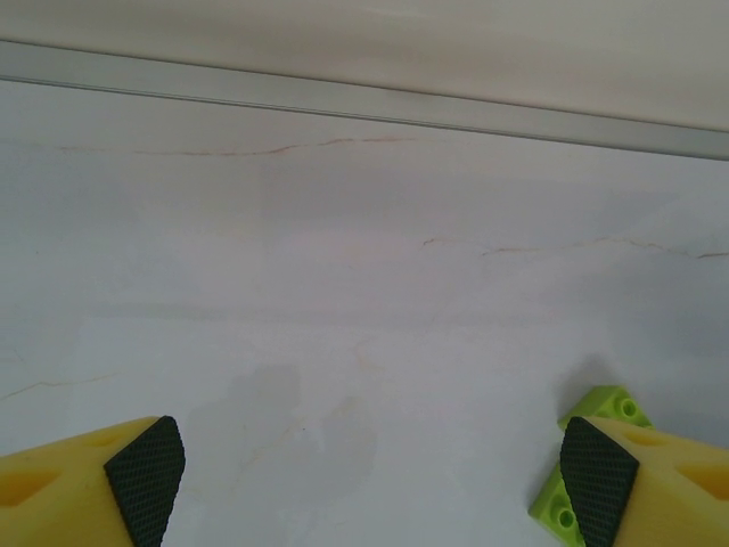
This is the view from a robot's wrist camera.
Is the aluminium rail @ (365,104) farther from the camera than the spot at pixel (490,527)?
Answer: yes
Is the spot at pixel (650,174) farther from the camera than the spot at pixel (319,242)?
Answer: yes
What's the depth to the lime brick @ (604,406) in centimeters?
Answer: 21.4
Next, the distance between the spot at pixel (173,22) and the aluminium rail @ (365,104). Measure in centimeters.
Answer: 10.6
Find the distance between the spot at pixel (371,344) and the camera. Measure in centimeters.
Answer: 21.5
